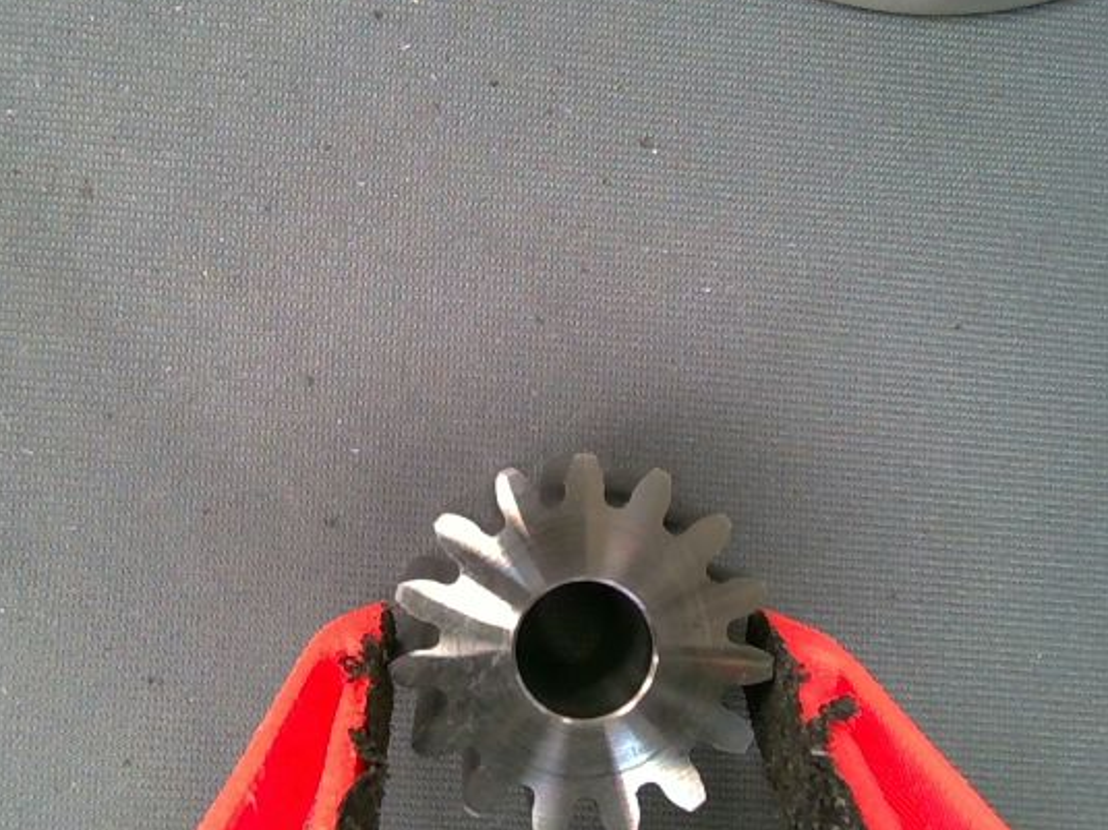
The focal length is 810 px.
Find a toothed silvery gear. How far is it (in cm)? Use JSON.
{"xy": [585, 661], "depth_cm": 8.8}
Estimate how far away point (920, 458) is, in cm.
10.8
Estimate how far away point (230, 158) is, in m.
0.11
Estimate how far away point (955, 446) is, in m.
0.11
